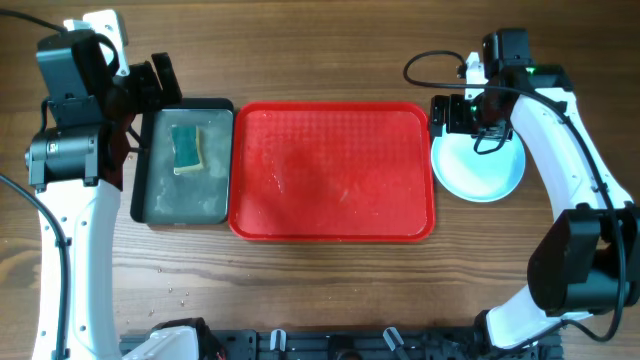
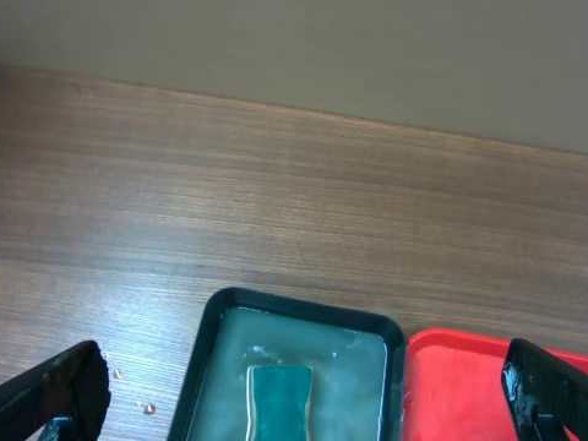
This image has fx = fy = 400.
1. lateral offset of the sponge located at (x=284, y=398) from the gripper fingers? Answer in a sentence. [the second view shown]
It comes to 17mm left.
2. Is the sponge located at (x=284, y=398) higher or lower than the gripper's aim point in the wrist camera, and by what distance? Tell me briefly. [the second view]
A correction of 216mm down.
